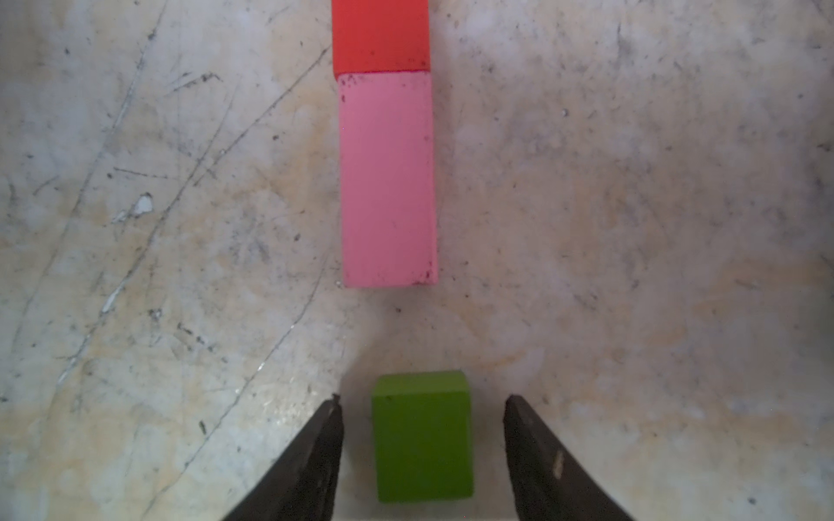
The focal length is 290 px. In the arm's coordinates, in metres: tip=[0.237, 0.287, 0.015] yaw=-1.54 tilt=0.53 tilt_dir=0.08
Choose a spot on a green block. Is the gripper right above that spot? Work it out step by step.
Green block: pixel (418, 404)
Going straight down, the gripper lands at: (420, 424)
Offset right in the image ≈ -0.001 m
Offset up in the image ≈ 0.009 m
Image right, in the arm's axes = (cos(yaw), sin(yaw)) = (cos(-1.54), sin(-1.54)) = (0.031, -1.000)
Image up, in the arm's axes = (-sin(yaw), cos(yaw)) = (1.000, 0.031)
Move = offset right × image right + offset up × image up = -0.001 × (0.031, -1.000) + 0.009 × (1.000, 0.031) = (0.009, 0.001) m
Target = tip + move = (0.237, 0.287) + (0.009, 0.001) = (0.246, 0.288) m
Length of the move = √(0.009² + 0.001²) = 0.009 m
Lined up (within 0.02 m)? 0.009 < 0.02, so yes
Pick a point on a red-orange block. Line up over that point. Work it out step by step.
Red-orange block: pixel (380, 29)
Going straight down, the gripper lands at: (420, 424)
Offset right in the image ≈ -0.012 m
Offset up in the image ≈ 0.114 m
Image right, in the arm's axes = (cos(yaw), sin(yaw)) = (cos(-1.54), sin(-1.54)) = (0.031, -1.000)
Image up, in the arm's axes = (-sin(yaw), cos(yaw)) = (1.000, 0.031)
Move = offset right × image right + offset up × image up = -0.012 × (0.031, -1.000) + 0.114 × (1.000, 0.031) = (0.114, 0.016) m
Target = tip + move = (0.237, 0.287) + (0.114, 0.016) = (0.351, 0.303) m
Length of the move = √(0.114² + 0.016²) = 0.115 m
Lined up to begin with (within 0.02 m)? 0.115 ≥ 0.02, so no
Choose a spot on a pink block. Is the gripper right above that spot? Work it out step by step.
Pink block: pixel (386, 134)
Going straight down, the gripper lands at: (420, 424)
Offset right in the image ≈ -0.010 m
Offset up in the image ≈ 0.084 m
Image right, in the arm's axes = (cos(yaw), sin(yaw)) = (cos(-1.54), sin(-1.54)) = (0.031, -1.000)
Image up, in the arm's axes = (-sin(yaw), cos(yaw)) = (1.000, 0.031)
Move = offset right × image right + offset up × image up = -0.010 × (0.031, -1.000) + 0.084 × (1.000, 0.031) = (0.084, 0.013) m
Target = tip + move = (0.237, 0.287) + (0.084, 0.013) = (0.321, 0.300) m
Length of the move = √(0.084² + 0.013²) = 0.085 m
Lined up (within 0.02 m)? 0.085 ≥ 0.02, so no
